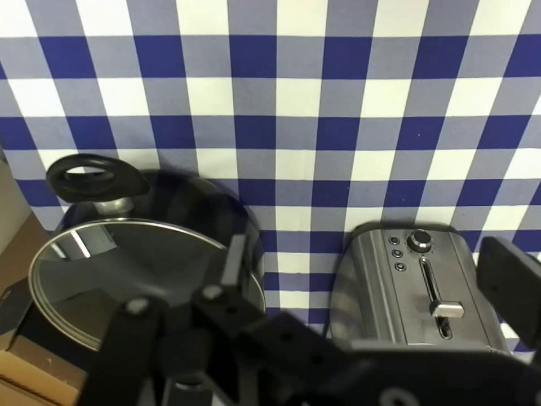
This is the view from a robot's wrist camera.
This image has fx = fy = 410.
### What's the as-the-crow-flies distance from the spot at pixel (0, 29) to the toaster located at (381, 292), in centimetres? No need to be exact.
45 cm.

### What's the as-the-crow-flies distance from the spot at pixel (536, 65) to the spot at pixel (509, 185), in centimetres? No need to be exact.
14 cm.

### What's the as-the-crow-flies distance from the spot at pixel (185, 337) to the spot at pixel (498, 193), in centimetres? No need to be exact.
48 cm.

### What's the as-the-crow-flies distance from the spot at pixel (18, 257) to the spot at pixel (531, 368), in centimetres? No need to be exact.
120 cm.

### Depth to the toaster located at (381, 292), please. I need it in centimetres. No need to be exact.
44 cm.

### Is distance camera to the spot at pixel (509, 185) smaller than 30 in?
Yes.

